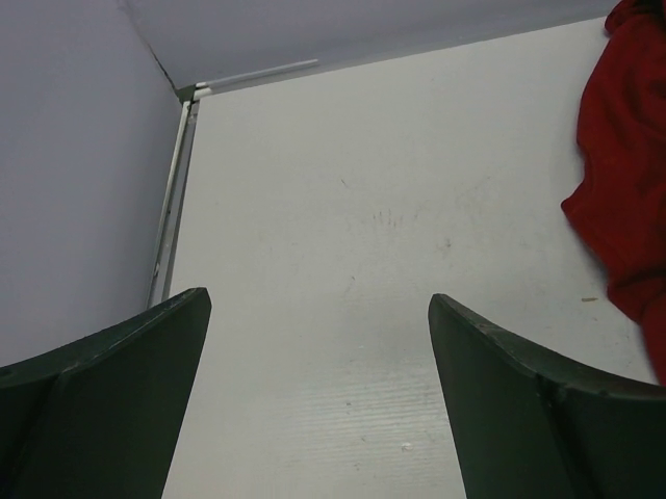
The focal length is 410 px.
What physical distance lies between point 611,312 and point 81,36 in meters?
0.571

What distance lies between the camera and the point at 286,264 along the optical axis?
0.417m

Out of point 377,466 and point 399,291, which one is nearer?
point 377,466

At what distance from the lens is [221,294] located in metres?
0.417

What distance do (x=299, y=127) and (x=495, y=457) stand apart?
471 mm

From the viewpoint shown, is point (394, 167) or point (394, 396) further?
point (394, 167)

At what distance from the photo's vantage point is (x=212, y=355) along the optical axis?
0.387 meters

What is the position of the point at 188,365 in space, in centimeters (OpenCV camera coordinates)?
(-4.5, 3.6, 13.1)

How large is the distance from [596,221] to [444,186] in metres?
0.139

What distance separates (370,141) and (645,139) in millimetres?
262

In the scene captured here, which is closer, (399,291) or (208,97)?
(399,291)

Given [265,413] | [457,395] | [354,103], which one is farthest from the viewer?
[354,103]

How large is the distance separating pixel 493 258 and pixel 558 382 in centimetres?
32.3

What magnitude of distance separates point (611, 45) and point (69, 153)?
57.3 centimetres

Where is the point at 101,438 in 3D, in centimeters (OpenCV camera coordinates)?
(-4.7, 3.7, 8.2)

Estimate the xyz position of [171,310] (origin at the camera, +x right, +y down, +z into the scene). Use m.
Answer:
(-0.046, 0.016, 0.118)

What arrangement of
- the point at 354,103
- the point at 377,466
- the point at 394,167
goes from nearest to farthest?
1. the point at 377,466
2. the point at 394,167
3. the point at 354,103

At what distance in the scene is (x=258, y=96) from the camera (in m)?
0.552

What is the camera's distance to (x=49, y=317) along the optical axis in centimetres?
35.0

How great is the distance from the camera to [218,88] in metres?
0.587

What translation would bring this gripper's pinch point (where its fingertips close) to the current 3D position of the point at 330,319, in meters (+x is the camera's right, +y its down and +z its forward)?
(0.005, 0.043, 0.229)

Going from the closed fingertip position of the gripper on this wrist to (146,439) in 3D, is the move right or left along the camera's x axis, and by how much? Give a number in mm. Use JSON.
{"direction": "left", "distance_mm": 41}

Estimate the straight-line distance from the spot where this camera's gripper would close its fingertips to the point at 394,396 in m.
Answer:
0.217

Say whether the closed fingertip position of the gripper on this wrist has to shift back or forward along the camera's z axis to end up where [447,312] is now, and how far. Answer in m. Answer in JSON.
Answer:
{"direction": "back", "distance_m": 0.024}

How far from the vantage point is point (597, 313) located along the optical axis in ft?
1.086

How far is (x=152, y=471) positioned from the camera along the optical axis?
10.5 centimetres

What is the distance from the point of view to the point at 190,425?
35.9 cm
